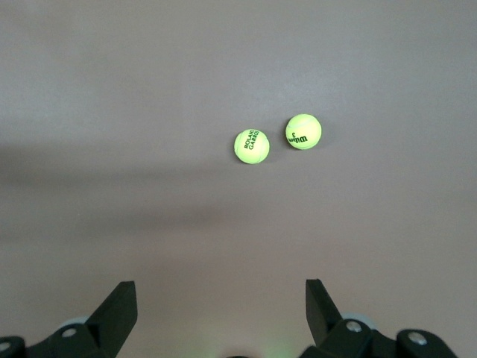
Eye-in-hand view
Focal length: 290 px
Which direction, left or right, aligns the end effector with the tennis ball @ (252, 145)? Hmm, right.
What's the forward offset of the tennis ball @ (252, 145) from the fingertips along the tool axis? Roughly 38.8cm.
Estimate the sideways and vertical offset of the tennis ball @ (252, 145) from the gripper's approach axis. The gripper should go 3.7cm right and 8.0cm up.
